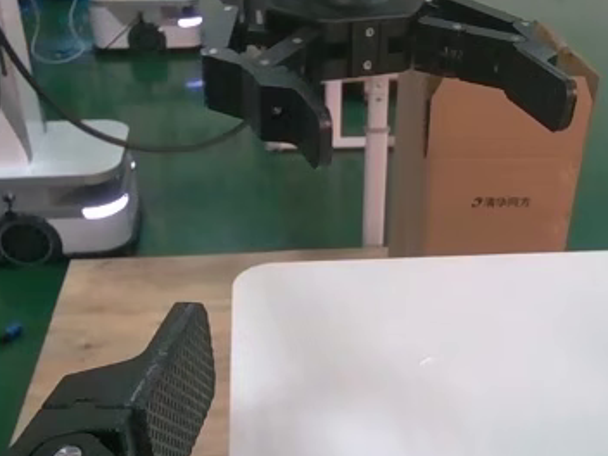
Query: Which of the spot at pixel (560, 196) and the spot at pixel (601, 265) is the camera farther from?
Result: the spot at pixel (560, 196)
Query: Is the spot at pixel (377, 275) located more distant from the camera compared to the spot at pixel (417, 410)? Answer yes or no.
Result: yes
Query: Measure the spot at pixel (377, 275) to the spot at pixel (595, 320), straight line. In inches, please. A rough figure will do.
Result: 10in
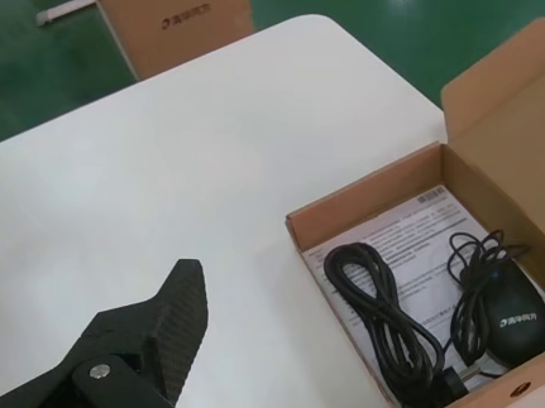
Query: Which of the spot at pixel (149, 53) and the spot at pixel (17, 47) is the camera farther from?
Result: the spot at pixel (17, 47)
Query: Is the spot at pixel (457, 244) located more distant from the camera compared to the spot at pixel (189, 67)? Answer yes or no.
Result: no
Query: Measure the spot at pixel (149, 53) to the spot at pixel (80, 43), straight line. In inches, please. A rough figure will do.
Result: 59in
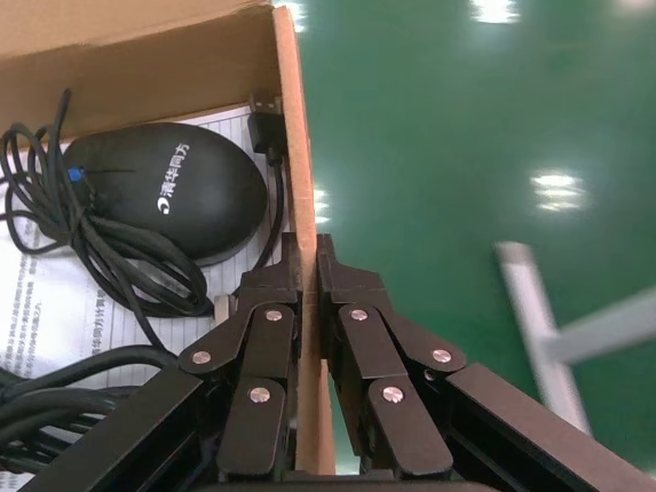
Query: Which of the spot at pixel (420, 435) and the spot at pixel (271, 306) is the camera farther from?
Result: the spot at pixel (271, 306)
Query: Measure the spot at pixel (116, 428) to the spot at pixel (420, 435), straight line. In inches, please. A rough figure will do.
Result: 2in
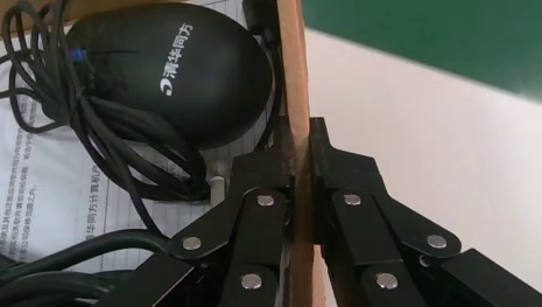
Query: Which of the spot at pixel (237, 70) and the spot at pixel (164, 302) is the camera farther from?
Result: the spot at pixel (237, 70)
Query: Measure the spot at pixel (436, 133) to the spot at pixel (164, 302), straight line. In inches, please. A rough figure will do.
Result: 10in
